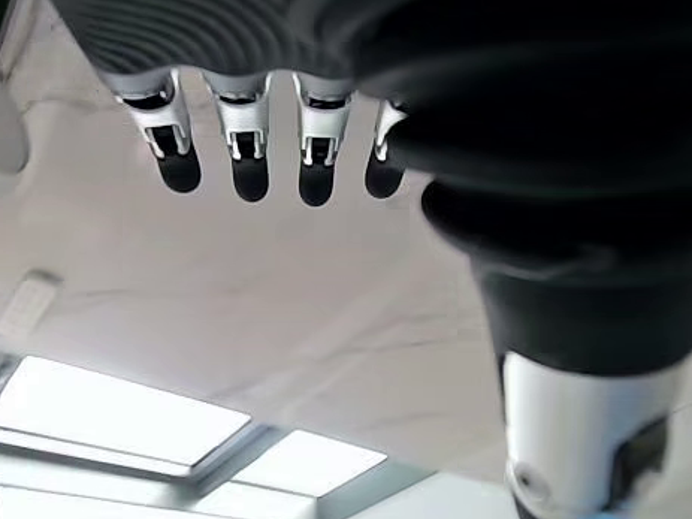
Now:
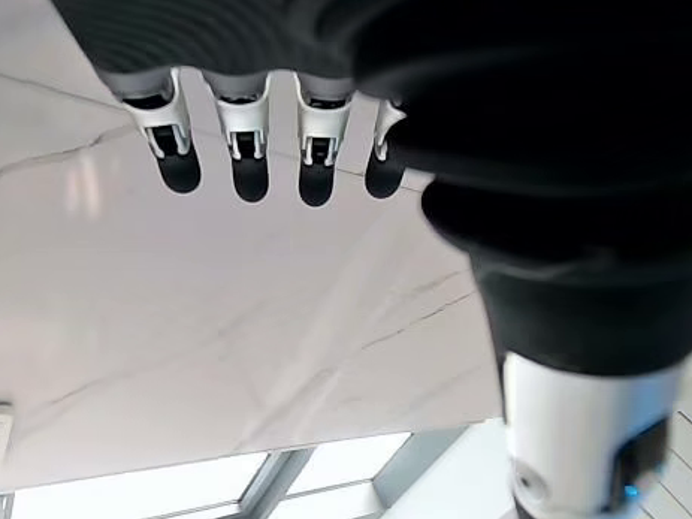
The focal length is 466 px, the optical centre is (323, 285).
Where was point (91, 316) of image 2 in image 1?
[148, 239]
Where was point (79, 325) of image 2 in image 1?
[136, 242]
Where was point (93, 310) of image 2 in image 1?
[151, 235]
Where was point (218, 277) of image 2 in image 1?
[255, 246]
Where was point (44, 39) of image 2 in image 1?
hidden
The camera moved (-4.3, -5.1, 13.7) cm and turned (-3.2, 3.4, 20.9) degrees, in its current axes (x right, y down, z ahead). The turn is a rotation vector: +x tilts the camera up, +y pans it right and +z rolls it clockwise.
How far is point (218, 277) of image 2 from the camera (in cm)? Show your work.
Match in image 1: (255, 246)
Lens distortion: small
With the camera's turn undone = (255, 246) rotated by (3.2, -3.4, -20.9) degrees = (212, 252)
Parallax in y = 252 − 277 = -25 px
Pixels from centre = 252 − 285 = -33 px
Depth = (focal length × move down − pixels from centre × move ahead) / parallax = (466 × (-5.1) − (-33) × 13.7) / (-25) = (-2376.6 − (-452.1)) / (-25) = -1924.5 / (-25) = 77.0 cm
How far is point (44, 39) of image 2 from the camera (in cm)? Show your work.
Match in image 1: hidden, so can't triangulate
Depth by eye ≈ 48.9 cm
